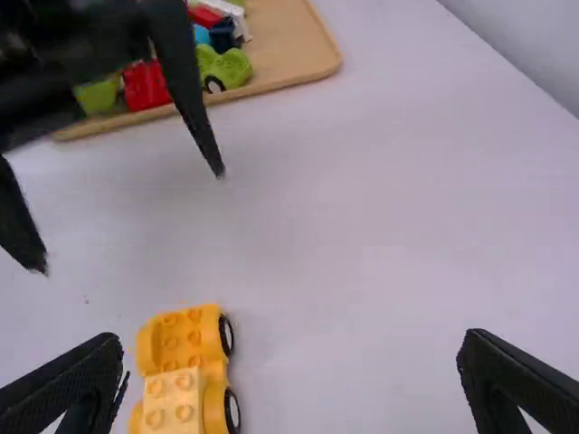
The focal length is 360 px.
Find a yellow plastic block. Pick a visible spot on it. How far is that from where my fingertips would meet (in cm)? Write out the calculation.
Where the fingertips would meet: pixel (293, 351), depth ~ 9.5 cm
Yellow plastic block: pixel (174, 393), depth ~ 19.7 cm
Forward = object depth - fingertip depth = 19.7 - 9.5 = 10.2 cm
Right of the fingertips ~ -6.6 cm
Down from the fingertips ~ 6.2 cm
Distance = sqrt(forward**2 + right**2 + down**2) = sqrt(10.2**2 + (-6.6)**2 + 6.2**2) = 13.6 cm
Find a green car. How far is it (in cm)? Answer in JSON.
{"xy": [226, 71], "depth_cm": 41.6}
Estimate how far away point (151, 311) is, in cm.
27.3
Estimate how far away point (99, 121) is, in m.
0.420
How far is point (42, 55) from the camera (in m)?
0.153
